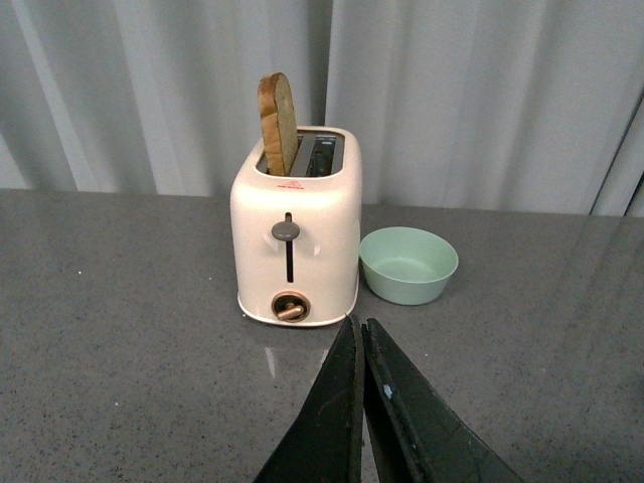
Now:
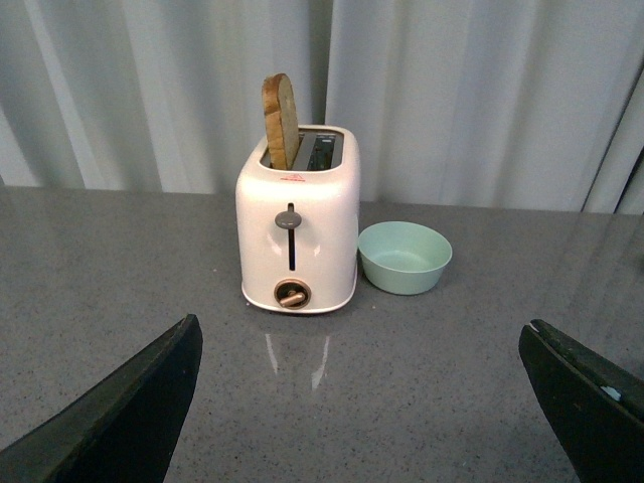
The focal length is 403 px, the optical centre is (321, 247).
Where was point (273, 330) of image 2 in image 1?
[270, 344]
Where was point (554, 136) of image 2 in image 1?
[563, 136]
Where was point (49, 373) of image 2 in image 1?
[33, 393]
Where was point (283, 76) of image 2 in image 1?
[280, 76]
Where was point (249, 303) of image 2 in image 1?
[245, 315]
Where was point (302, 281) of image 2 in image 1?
[300, 293]
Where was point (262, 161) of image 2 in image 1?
[258, 166]
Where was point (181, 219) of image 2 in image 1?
[176, 223]
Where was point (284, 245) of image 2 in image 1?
[281, 256]
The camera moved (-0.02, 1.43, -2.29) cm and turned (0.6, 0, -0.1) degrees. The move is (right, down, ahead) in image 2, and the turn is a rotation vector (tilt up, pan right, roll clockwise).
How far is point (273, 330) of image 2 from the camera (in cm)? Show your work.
In image 1: (270, 344)
Lens distortion: small
Corrected for the turn = (270, 344) rotated by (-0.6, 0, 0.1) degrees = (270, 348)
Parallax in y = 348 - 330 = 18 px
Pixels from centre = 348 - 247 = 101 px
Depth = (focal length × move down - pixels from centre × move ahead) / parallax = (403 × 1.43 - 101 × (-2.29)) / 18 = (576.29 - (-231.29)) / 18 = 807.58 / 18 = 44.9 cm
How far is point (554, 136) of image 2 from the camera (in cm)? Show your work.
In image 1: (563, 136)
Lens distortion: small
Corrected for the turn = (563, 136) rotated by (-0.6, 0, 0.1) degrees = (563, 141)
Parallax in x = 563 - 554 = 9 px, too small to triangulate
Estimated depth ≈ 64.2 cm
